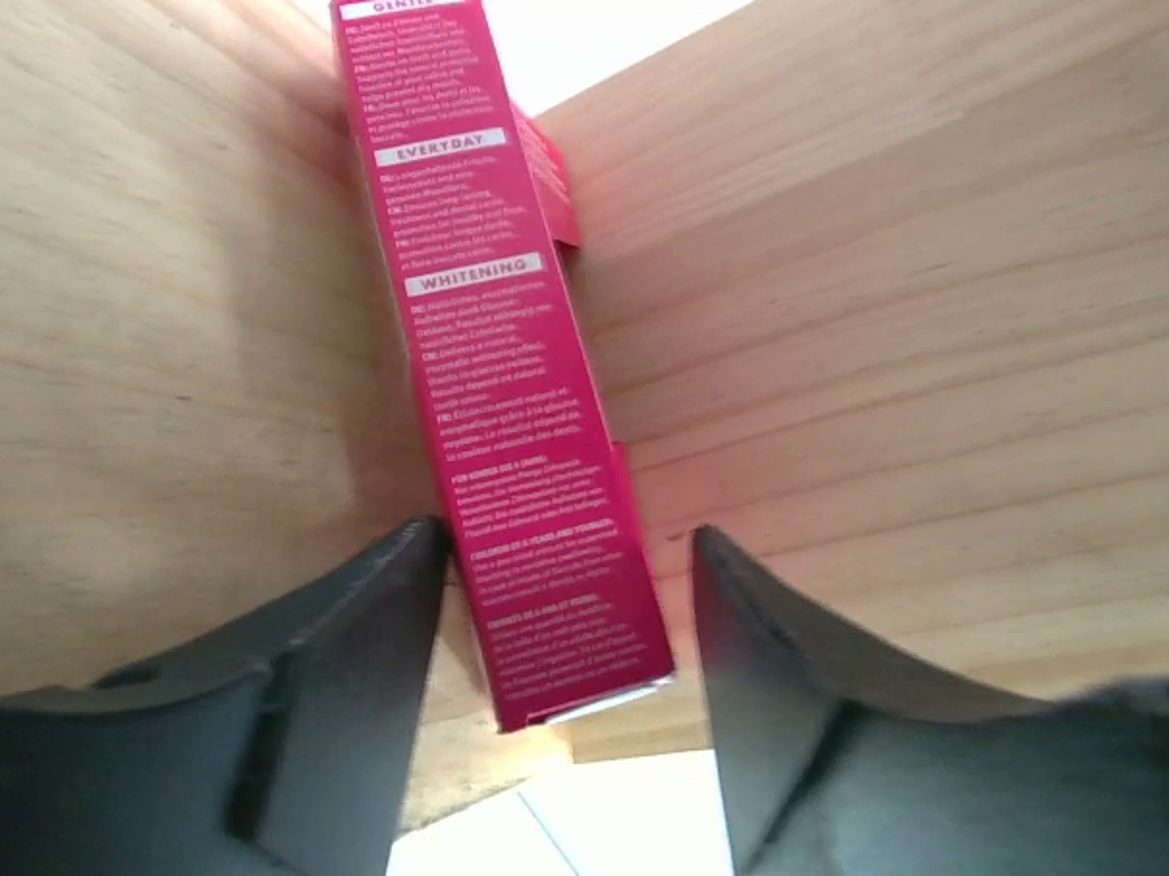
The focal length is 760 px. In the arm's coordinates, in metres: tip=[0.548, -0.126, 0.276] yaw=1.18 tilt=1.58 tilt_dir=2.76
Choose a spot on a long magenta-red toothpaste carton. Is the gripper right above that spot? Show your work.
Long magenta-red toothpaste carton: at (489, 348)
Going straight down, the gripper lands at: (564, 539)
Offset right in the picture ≈ -0.027 m
Offset up in the picture ≈ 0.030 m
Picture right, in the arm's axes = (cos(yaw), sin(yaw)) = (cos(1.18), sin(1.18)) = (0.381, 0.925)
Picture up, in the arm's axes = (-sin(yaw), cos(yaw)) = (-0.925, 0.381)
Move = offset right · picture right + offset up · picture up = -0.027 · (0.381, 0.925) + 0.030 · (-0.925, 0.381) = (-0.038, -0.014) m
New position = tip + move = (0.548, -0.126) + (-0.038, -0.014) = (0.510, -0.140) m
Length of the move = √((-0.038)² + (-0.014)²) = 0.040 m
Lined up (within 0.02 m)? 0.040 ≥ 0.02, so no
